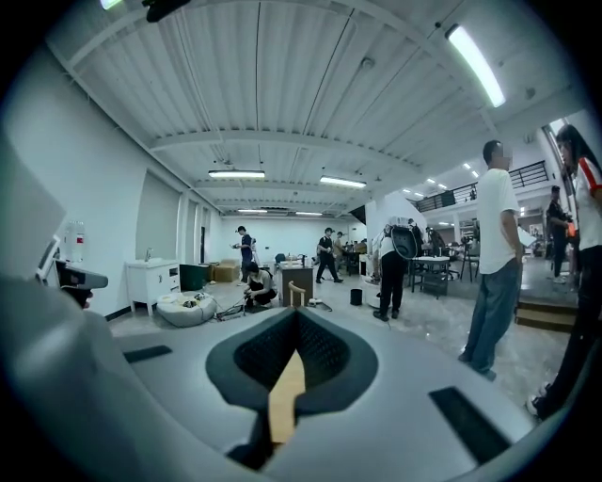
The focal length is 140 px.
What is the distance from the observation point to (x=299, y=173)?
3.42m

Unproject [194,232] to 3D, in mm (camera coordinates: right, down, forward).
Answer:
(-3411, -116, 3995)

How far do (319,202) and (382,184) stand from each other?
227.3 cm

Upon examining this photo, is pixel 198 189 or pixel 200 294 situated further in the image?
pixel 198 189

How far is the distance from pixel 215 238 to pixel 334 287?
4.37 m

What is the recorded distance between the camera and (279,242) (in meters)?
5.13

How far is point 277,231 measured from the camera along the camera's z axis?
516.2 cm

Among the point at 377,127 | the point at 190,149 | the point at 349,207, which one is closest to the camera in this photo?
the point at 377,127

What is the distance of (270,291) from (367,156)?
3.00 metres

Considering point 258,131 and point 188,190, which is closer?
point 258,131

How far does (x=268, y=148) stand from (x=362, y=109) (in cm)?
172.6

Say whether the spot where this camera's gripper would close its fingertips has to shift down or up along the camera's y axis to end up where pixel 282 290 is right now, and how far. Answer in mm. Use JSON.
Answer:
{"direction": "down", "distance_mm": 761}

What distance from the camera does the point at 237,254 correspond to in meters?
4.97

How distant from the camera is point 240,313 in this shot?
179.1 centimetres

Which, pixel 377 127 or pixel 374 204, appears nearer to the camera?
pixel 377 127

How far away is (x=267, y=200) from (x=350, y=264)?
3839mm

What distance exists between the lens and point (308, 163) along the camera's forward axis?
2.95 metres

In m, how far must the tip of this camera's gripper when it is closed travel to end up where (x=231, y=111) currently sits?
2.43

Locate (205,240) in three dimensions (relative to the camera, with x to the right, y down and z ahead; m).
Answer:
(-3.330, 0.174, 4.506)

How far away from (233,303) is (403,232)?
3066mm

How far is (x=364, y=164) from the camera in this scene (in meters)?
2.84

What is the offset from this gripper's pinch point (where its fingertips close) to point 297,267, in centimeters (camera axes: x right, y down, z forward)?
(-2.1, 42.8, 198.6)

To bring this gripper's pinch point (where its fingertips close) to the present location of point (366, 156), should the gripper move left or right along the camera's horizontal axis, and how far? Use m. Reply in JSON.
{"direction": "right", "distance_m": 1.235}

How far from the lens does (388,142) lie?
205.2cm

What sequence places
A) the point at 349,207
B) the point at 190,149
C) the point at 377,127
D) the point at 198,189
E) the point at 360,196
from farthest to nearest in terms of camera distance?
the point at 349,207, the point at 360,196, the point at 198,189, the point at 190,149, the point at 377,127

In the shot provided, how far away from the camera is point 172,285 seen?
6.790 ft

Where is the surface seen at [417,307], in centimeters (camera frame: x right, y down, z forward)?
(201.9, 123.3, 187.5)
